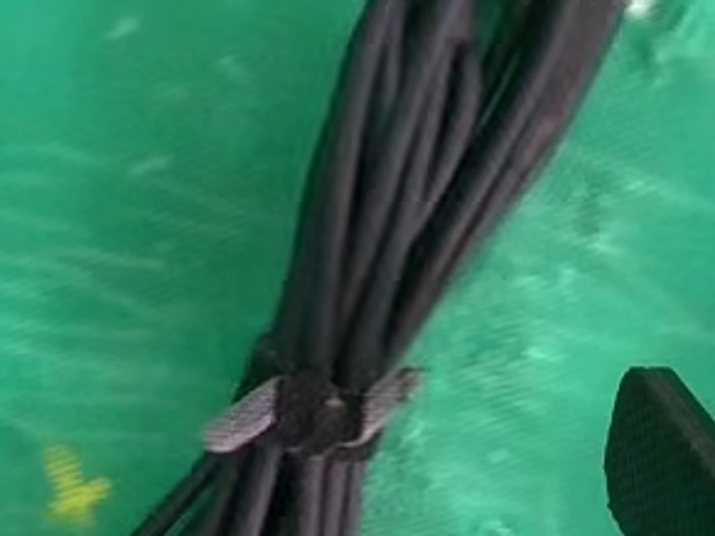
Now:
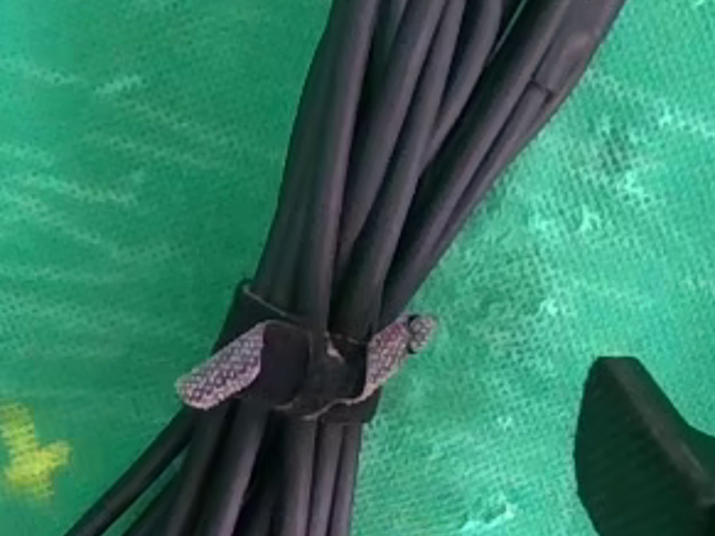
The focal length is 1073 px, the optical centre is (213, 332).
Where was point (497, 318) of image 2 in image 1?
[488, 364]
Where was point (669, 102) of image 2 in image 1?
[637, 169]
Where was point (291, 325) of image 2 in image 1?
[298, 379]
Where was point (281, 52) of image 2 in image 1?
[290, 134]
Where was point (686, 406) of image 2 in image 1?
hidden
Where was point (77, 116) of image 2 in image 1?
[112, 193]
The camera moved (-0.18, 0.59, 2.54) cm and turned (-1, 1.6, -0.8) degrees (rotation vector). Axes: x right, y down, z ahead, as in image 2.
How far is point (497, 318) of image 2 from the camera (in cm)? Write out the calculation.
Same point in image 1: (488, 364)
Lens distortion: small
Corrected for the turn = (488, 364) rotated by (1, -1.6, 0.8) degrees = (456, 349)
Disparity in x = 456 − 497 = -41 px
Pixels from centre = 456 − 213 = 243 px
Depth = (focal length × move right − pixels from centre × move ahead) / disparity = (1073 × (-0.18) − 243 × 2.54) / (-41) = (-193.14 − 617.22) / (-41) = -810.36 / (-41) = 19.8 cm
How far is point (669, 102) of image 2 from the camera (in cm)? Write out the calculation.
Same point in image 1: (637, 169)
Lens distortion: small
Corrected for the turn = (637, 169) rotated by (1, -1.6, 0.8) degrees = (606, 157)
Disparity in x = 606 − 669 = -63 px
Pixels from centre = 606 − 213 = 393 px
Depth = (focal length × move right − pixels from centre × move ahead) / disparity = (1073 × (-0.18) − 393 × 2.54) / (-63) = (-193.14 − 998.22) / (-63) = -1191.36 / (-63) = 18.9 cm
